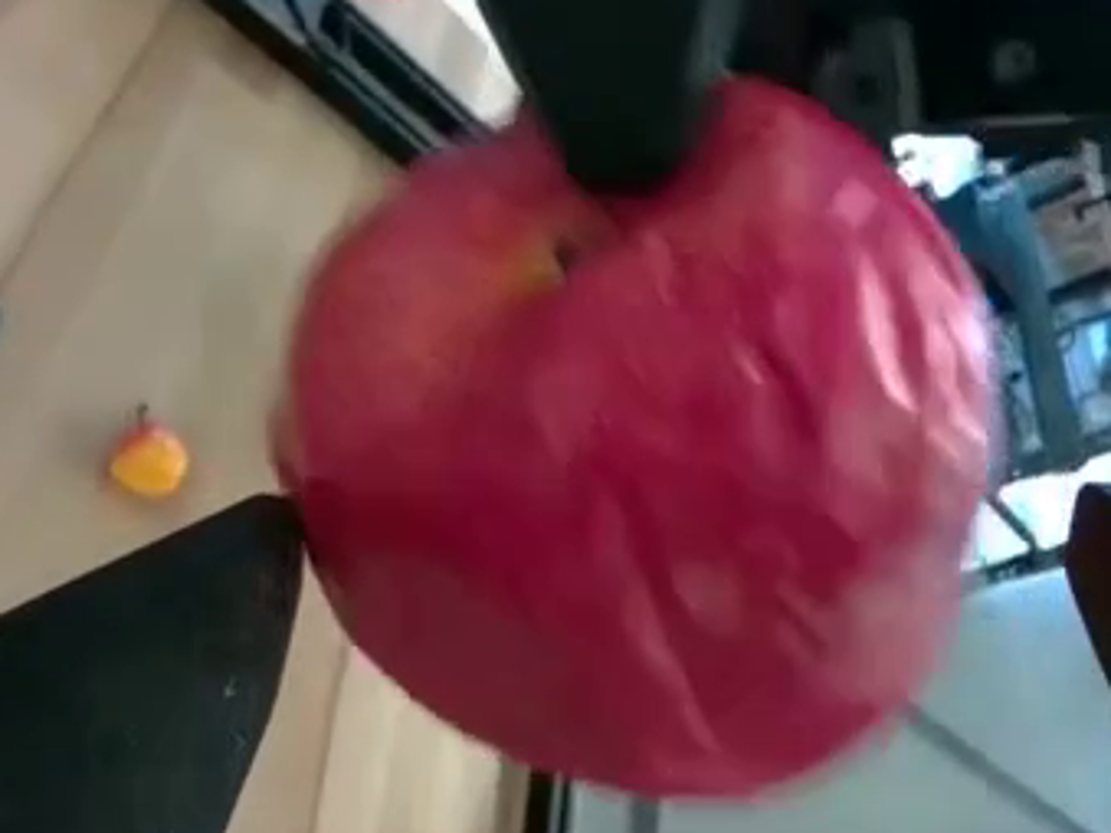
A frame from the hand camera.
Q1. Determine the physical width of the red apple near [637, 450].
A1. 6.5 cm

Q2. What is the distance between the camera and the red apple near [637, 450]?
A2. 8.9 cm

